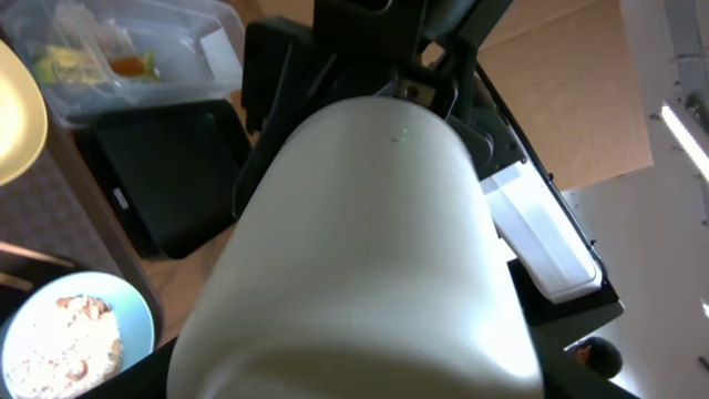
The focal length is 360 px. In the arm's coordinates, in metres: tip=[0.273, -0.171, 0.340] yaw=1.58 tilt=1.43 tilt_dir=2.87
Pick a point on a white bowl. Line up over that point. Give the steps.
White bowl: at (96, 284)
Where the gripper would land: left of the picture
Offset right in the picture ≈ 0.072 m
Offset up in the picture ≈ 0.146 m
Picture right, in the arm's axes = (cos(yaw), sin(yaw)) = (cos(1.58), sin(1.58)) = (-0.009, 1.000)
Picture up, in the arm's axes = (-sin(yaw), cos(yaw)) = (-1.000, -0.009)
Move = offset right · picture right + offset up · picture up = 0.072 · (-0.009, 1.000) + 0.146 · (-1.000, -0.009) = (-0.147, 0.071) m
Goal = tip + move = (0.273, -0.171) + (-0.147, 0.071) = (0.126, -0.100) m
Length of the move = √((-0.147)² + 0.071²) = 0.163 m
Lined up to begin with (within 0.02 m)? 0.163 ≥ 0.02, so no
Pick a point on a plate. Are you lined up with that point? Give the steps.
Plate: at (23, 111)
Where the gripper would land: left of the picture
Offset right in the picture ≈ -0.069 m, after correcting for the viewing angle (in raw pixels, the point is right of the landing spot)
Offset up in the picture ≈ 0.263 m
Picture right, in the arm's axes = (cos(yaw), sin(yaw)) = (cos(1.58), sin(1.58)) = (-0.009, 1.000)
Picture up, in the arm's axes = (-sin(yaw), cos(yaw)) = (-1.000, -0.009)
Move = offset right · picture right + offset up · picture up = -0.069 · (-0.009, 1.000) + 0.263 · (-1.000, -0.009) = (-0.262, -0.071) m
Goal = tip + move = (0.273, -0.171) + (-0.262, -0.071) = (0.011, -0.242) m
Length of the move = √((-0.262)² + (-0.071)²) = 0.271 m
Lined up (within 0.02 m)? 0.271 ≥ 0.02, so no
